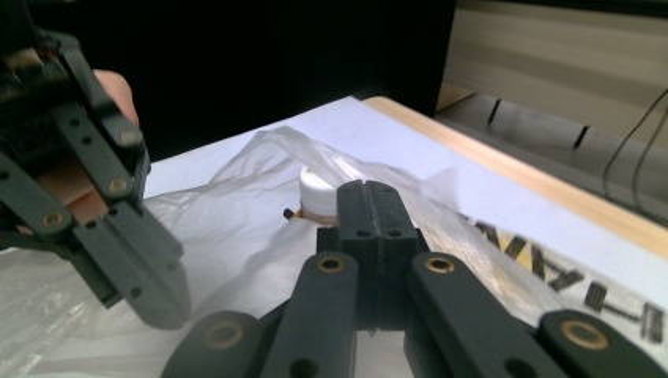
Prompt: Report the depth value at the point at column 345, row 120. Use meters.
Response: It's 0.570 meters away.

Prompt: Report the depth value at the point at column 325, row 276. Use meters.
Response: It's 0.068 meters away.

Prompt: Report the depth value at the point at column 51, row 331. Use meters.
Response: It's 0.304 meters away.

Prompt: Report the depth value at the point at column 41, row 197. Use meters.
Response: It's 0.115 meters away.

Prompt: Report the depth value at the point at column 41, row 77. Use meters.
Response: It's 0.129 meters away.

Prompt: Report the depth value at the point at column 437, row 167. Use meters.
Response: It's 0.444 meters away.

